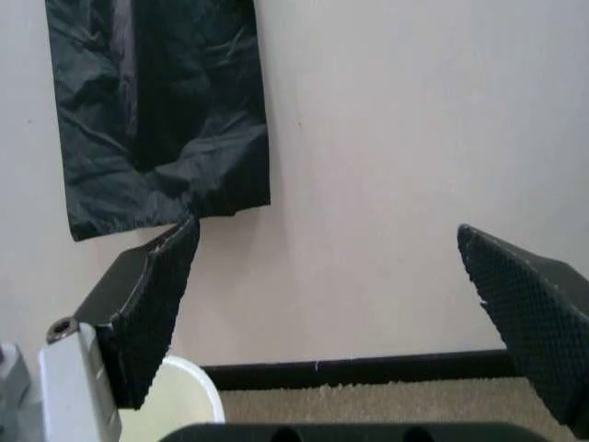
Between pixel column 510, row 222 and pixel column 205, row 391, the one that comes first in depth is pixel column 205, row 391.
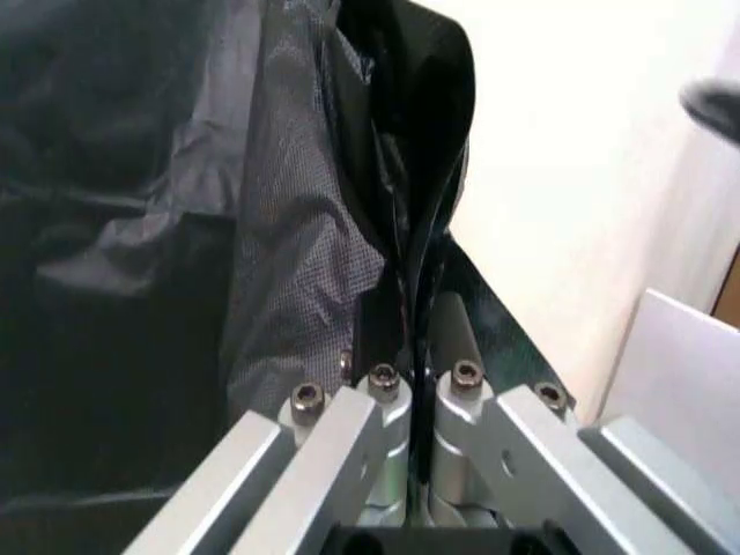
Between pixel column 242, row 117 and pixel column 371, row 187, the one that comes first in depth is pixel column 371, row 187.
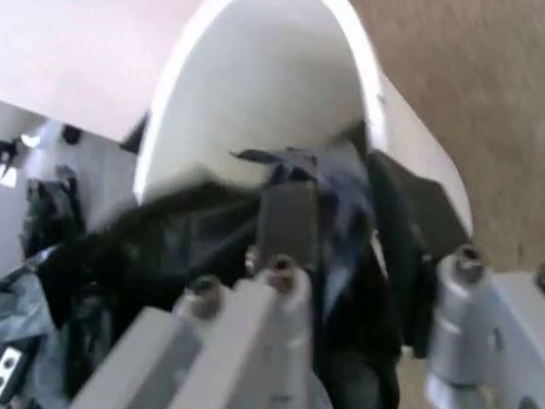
Between pixel column 267, row 28 and pixel column 372, row 6, the one that comes first in depth is pixel column 267, row 28.
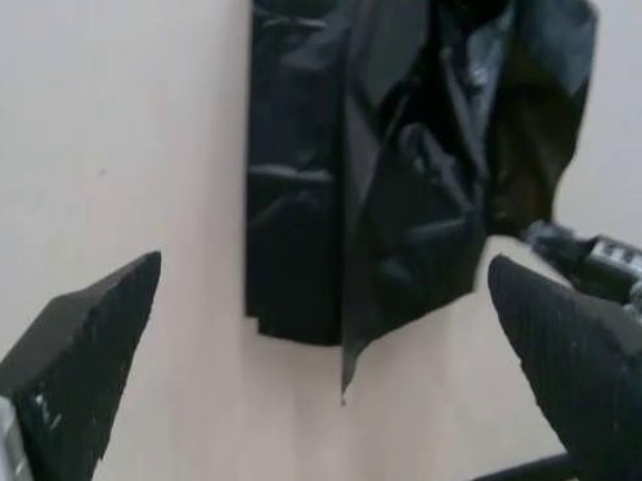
Between pixel column 326, row 404 and pixel column 311, row 172, the one that comes first in depth is pixel column 311, row 172.
